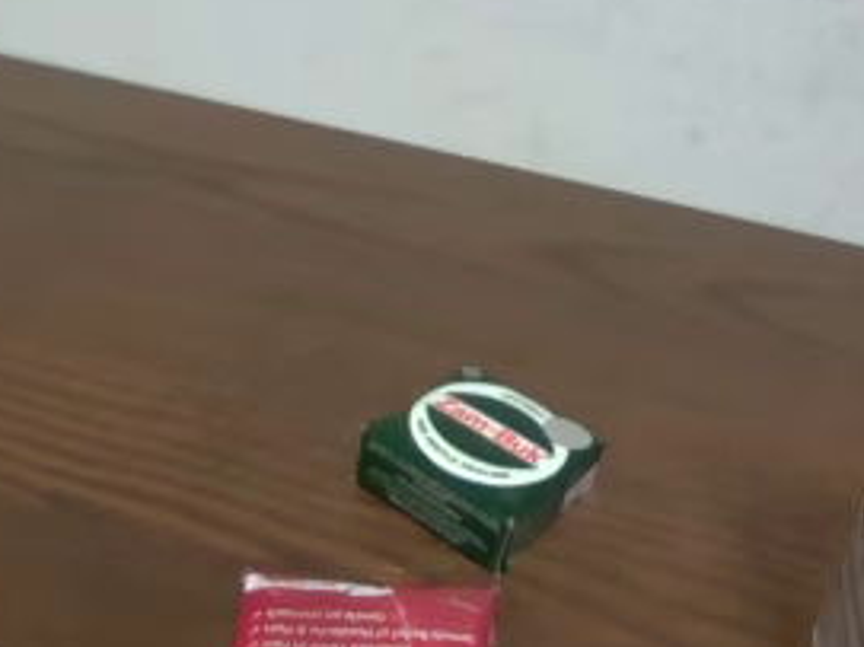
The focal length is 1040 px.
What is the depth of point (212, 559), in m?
0.325
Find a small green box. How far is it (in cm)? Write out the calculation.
Location: (479, 463)
Opposite edges: (404, 412), (556, 512)
Apparent span = √((556 − 404)² + (512 − 412)²) = 182 px
Physical span ≈ 6.1 cm
Depth = focal length × physical span / apparent span = 1040 × 6.1 / 182 = 34.9 cm
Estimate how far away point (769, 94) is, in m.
0.574
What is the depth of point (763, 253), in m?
0.580
